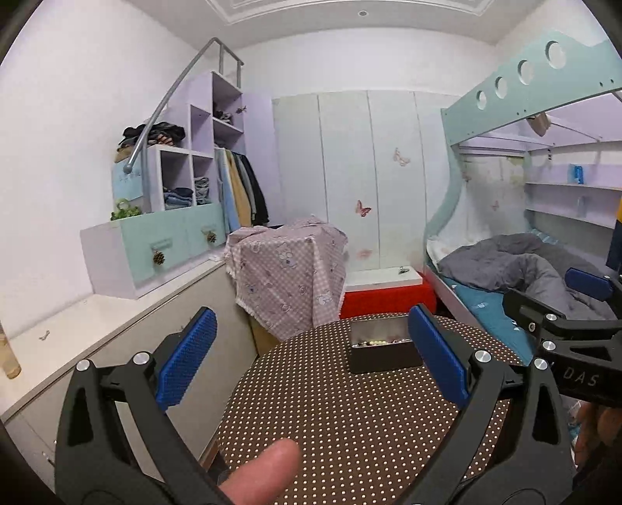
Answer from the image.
Find the depth of the point at (285, 72). Report lengths in feet. Round it. Digits only.

5

How far does the camera sit from the point at (473, 232) in feet? Round it. Digits only.

6

What is the Euclidean distance between the point at (183, 99) and the point at (399, 254) in feet? Round it. Digits only.

7

Give an estimate of the distance between the point at (285, 72) and the point at (494, 119). Report lengths in feet. Round it. Digits only.

5

